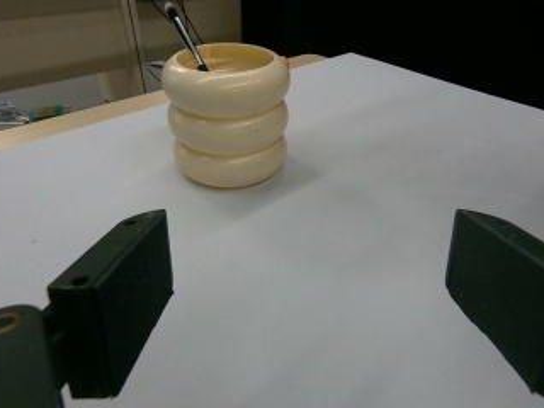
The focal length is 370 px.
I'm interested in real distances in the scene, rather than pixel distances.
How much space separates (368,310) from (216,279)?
3.82 inches

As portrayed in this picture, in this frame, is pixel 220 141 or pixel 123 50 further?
pixel 123 50

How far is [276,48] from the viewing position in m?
1.36

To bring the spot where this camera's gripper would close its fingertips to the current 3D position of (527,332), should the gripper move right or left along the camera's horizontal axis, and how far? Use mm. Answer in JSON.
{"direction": "right", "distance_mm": 38}

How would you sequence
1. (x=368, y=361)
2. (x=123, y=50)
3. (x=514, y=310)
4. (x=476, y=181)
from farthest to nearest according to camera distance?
(x=123, y=50) → (x=476, y=181) → (x=368, y=361) → (x=514, y=310)

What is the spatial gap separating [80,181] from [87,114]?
0.20 metres

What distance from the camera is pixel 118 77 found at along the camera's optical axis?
5.716 feet

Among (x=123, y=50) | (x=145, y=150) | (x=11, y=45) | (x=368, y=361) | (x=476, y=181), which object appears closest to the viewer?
(x=368, y=361)

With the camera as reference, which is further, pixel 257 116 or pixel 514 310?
pixel 257 116

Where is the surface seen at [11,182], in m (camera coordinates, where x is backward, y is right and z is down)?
(-0.322, -0.227, -0.019)

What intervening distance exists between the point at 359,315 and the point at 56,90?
2271 millimetres

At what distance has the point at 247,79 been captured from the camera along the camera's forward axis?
26.5 centimetres

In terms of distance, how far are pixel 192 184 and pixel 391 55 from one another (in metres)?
0.89

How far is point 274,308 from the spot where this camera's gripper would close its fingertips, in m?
0.12

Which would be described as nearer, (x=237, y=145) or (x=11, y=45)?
(x=237, y=145)

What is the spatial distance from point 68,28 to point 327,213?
59.55 inches

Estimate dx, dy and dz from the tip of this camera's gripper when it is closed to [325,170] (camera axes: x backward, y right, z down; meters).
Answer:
(-0.235, 0.038, -0.038)

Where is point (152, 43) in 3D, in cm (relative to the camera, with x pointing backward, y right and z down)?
(-156.0, -50.7, -68.2)

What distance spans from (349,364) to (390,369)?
0.070ft

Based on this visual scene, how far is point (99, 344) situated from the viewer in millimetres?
63

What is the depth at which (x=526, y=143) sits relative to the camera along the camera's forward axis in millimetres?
401

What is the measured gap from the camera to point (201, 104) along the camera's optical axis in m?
0.27

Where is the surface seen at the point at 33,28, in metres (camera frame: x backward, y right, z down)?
(-1.329, -0.860, -0.635)

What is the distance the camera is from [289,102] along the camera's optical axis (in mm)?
477

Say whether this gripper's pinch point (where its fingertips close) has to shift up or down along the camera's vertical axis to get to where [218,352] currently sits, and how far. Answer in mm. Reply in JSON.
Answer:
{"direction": "down", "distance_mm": 74}

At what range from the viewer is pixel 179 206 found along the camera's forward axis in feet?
0.98

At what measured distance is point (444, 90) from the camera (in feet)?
1.72
